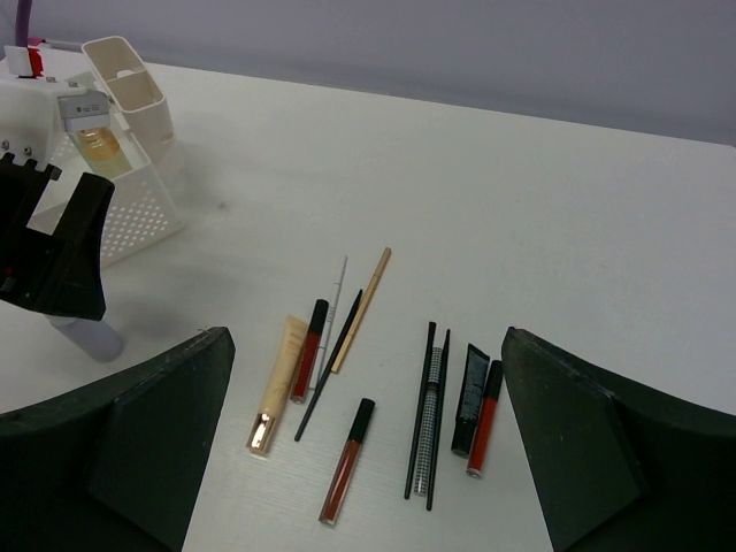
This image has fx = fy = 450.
> To bring the gold cap near (262, 432) and the gripper together by moving only the gold cap near (262, 432), which way should it go in the camera view: right or left?
right
> Sliding the gold cap near (262, 432) toward the black tube near (470, 397)? Push it left or right, as the camera sees it?
right
> If this photo were placed immediately to the left of another photo, would the white box near (139, 212) be closer to the join than to this photo's outer edge?
no
> Which way, left or right, should a helper shove the black tube near (470, 397), as seen by the camera, so the gap between it and the gripper grows?
right
